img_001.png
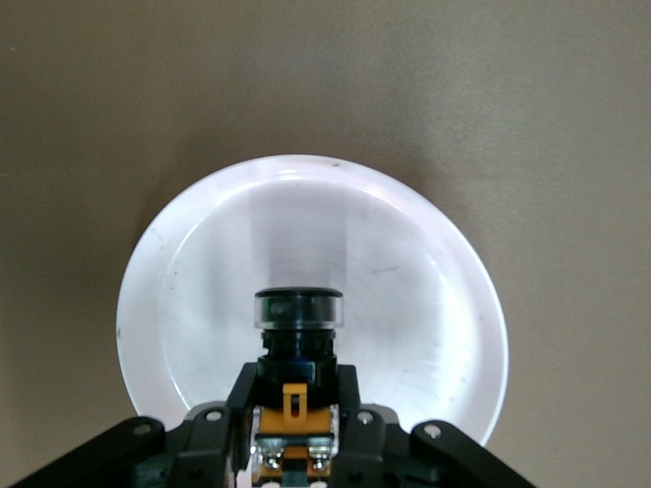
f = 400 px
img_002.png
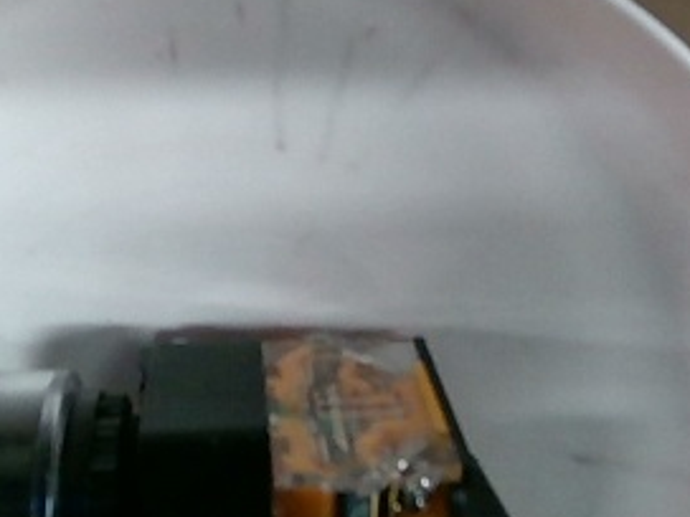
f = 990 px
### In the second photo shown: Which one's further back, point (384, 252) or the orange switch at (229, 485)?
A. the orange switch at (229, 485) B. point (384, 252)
B

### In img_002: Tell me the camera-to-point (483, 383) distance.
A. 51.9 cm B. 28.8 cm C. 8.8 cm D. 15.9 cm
D

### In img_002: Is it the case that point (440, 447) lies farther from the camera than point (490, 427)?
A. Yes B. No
B

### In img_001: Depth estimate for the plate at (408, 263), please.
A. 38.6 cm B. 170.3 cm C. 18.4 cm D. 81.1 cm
C

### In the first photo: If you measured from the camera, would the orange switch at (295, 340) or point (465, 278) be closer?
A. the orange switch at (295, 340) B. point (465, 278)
A

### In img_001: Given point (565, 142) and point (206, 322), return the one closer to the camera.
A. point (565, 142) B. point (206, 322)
A

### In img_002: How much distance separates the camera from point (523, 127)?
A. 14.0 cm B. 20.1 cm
A

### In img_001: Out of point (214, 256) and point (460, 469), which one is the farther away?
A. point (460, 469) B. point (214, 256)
B

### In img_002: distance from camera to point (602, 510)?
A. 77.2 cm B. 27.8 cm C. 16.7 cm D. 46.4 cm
C

